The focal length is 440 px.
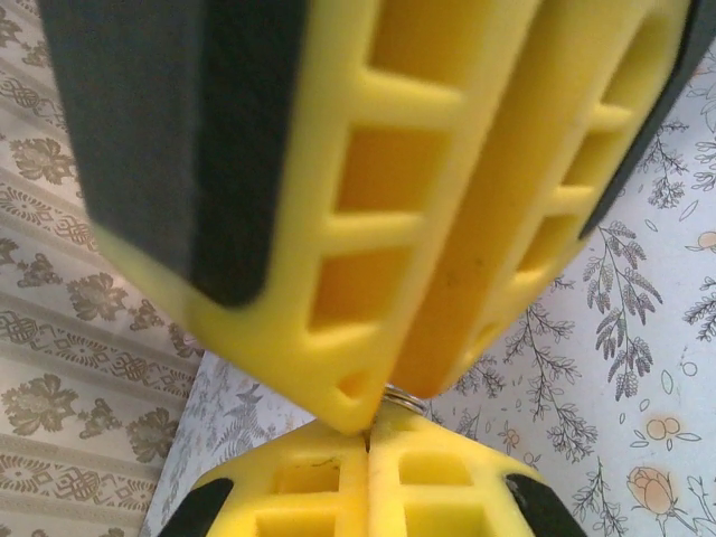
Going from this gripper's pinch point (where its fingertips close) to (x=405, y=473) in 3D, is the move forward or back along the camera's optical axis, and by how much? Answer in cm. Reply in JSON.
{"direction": "back", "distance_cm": 2.2}

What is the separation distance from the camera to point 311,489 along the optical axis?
7.3cm

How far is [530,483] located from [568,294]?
22.6 cm

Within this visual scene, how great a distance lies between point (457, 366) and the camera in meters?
0.064

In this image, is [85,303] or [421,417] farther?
[85,303]

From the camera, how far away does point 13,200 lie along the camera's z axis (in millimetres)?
537

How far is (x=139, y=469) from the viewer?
0.543 meters

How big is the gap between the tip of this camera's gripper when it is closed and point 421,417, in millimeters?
15

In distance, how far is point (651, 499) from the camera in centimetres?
18.8

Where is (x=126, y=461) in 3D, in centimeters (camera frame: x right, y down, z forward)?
(-29.3, 23.9, 53.7)

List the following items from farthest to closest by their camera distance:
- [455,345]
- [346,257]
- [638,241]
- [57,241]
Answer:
[57,241]
[638,241]
[455,345]
[346,257]

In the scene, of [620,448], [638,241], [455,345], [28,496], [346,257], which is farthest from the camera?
[28,496]

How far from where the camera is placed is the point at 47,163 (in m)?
0.575

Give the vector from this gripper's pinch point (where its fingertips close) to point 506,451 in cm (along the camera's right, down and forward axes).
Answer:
(8.0, 6.9, 15.1)

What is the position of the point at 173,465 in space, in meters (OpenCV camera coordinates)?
(-0.232, 0.243, 0.533)

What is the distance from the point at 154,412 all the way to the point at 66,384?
0.111 meters

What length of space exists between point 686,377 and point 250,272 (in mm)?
236

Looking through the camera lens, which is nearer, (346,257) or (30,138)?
(346,257)

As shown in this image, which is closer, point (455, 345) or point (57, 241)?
point (455, 345)

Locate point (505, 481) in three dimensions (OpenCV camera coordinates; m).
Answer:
(0.020, 0.030, 0.062)

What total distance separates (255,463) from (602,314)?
0.755 feet

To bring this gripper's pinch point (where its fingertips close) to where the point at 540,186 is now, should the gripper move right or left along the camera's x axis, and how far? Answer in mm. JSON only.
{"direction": "right", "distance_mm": 19}

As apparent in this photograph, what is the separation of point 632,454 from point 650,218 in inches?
5.14

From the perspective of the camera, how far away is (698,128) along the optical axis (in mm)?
252

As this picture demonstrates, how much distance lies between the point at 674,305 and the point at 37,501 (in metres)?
0.617

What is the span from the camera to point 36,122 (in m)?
0.579

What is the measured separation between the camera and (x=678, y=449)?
0.190 metres
